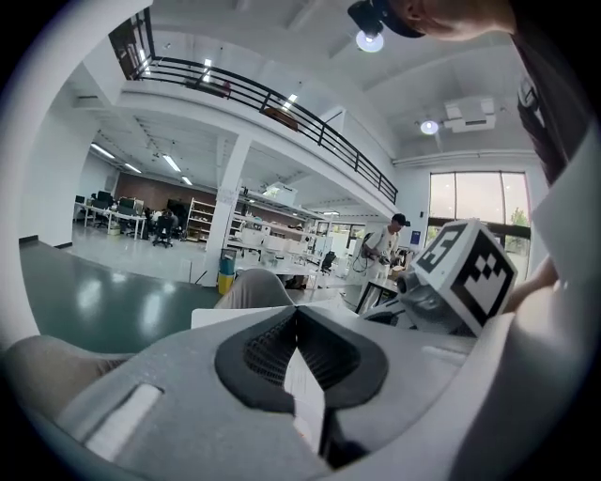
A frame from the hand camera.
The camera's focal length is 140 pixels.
pixel [401, 140] range from camera:
4.38 m
pixel [422, 178] distance from lens:
4.11 m
distance from camera to pixel [391, 162]:
4.64 m
pixel [390, 189] camera range:
4.50 m
pixel [359, 195] distance to camera:
3.32 m
